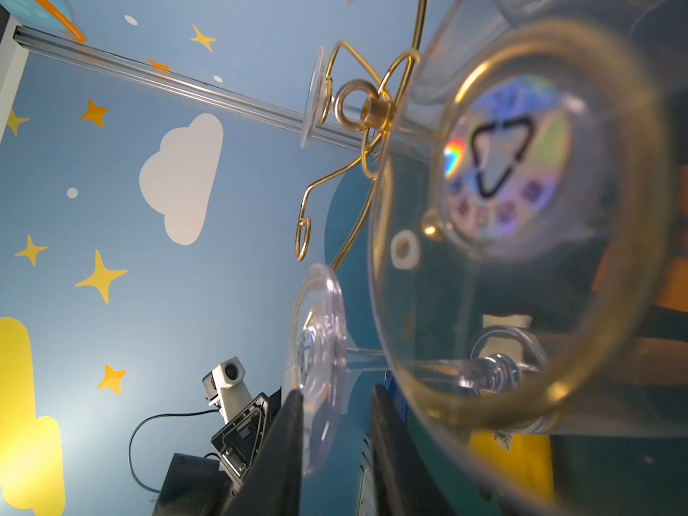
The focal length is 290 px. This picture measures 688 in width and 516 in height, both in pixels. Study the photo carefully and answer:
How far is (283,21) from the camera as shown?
470 mm

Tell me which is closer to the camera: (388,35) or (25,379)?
(388,35)

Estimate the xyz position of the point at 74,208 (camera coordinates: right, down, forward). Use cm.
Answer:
(-60.1, -10.2, 60.8)

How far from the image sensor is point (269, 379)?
734 mm

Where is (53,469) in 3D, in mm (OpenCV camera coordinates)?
(-609, 413, 601)

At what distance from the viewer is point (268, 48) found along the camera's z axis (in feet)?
1.743

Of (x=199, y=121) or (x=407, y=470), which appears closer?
(x=407, y=470)

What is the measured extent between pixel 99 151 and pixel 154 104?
0.524 feet

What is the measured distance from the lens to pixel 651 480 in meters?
0.281

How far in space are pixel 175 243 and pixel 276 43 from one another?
0.465m

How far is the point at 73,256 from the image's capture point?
0.608 metres

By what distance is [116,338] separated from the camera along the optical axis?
0.634 meters

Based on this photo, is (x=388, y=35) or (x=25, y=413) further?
(x=25, y=413)

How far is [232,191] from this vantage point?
710mm

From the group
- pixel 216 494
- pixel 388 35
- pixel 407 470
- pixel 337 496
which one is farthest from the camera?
pixel 337 496

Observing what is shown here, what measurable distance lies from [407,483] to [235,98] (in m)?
0.803

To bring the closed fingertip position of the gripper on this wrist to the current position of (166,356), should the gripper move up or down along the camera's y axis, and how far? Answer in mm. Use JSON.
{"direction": "down", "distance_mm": 166}

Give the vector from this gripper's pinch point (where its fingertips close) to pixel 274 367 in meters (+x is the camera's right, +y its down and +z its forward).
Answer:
(-0.174, 0.209, 0.640)

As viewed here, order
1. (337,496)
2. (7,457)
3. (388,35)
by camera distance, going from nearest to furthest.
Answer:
(388,35), (7,457), (337,496)

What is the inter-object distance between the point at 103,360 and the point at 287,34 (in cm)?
74.0

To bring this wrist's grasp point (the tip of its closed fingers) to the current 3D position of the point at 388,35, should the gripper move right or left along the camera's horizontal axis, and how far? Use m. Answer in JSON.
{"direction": "right", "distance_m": 0.077}

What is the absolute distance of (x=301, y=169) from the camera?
0.764 meters

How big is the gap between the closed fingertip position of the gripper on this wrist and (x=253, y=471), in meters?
0.037

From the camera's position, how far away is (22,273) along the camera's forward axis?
58.1 cm

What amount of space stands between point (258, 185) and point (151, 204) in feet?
0.829

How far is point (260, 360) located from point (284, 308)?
131mm

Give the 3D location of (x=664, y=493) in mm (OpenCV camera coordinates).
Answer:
(270, 186, 272)
